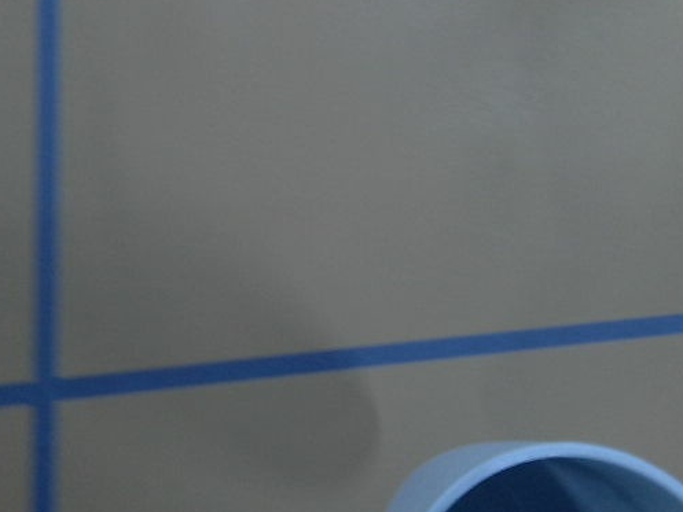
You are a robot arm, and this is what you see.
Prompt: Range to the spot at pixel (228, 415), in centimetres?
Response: 29.3 centimetres

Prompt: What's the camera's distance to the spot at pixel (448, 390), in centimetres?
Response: 30.7 centimetres

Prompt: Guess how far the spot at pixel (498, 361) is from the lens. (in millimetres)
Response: 312 millimetres

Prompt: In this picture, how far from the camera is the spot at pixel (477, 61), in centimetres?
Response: 33.9 centimetres

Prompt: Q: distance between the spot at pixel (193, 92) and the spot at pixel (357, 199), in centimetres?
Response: 9.8 centimetres

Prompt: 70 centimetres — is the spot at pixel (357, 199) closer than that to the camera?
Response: yes

